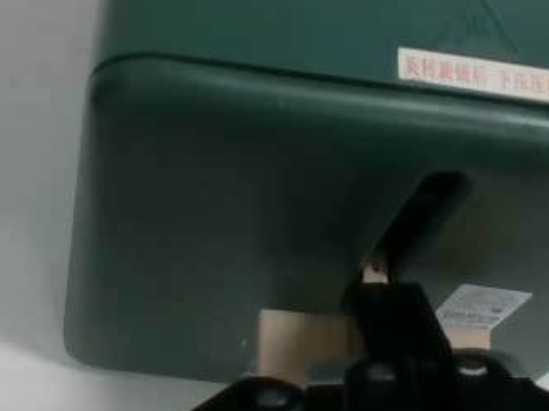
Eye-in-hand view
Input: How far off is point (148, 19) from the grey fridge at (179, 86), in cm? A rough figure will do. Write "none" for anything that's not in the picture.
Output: none
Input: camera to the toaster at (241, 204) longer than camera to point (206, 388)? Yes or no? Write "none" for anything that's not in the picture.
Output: no
